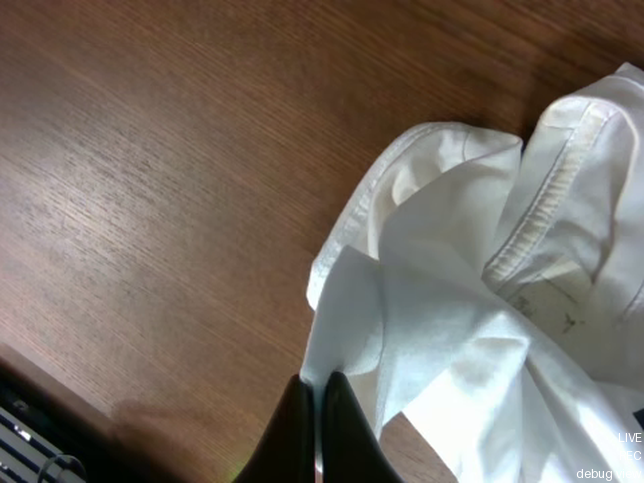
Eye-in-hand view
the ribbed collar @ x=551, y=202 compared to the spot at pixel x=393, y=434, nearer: the ribbed collar @ x=551, y=202
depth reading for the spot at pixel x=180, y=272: 10 in
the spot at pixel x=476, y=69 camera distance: 7 in
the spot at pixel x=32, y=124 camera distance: 10 in
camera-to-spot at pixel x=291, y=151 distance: 9 in
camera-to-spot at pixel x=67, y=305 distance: 11 in
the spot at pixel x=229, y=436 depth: 11 in
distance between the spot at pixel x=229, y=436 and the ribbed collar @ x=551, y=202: 9 in
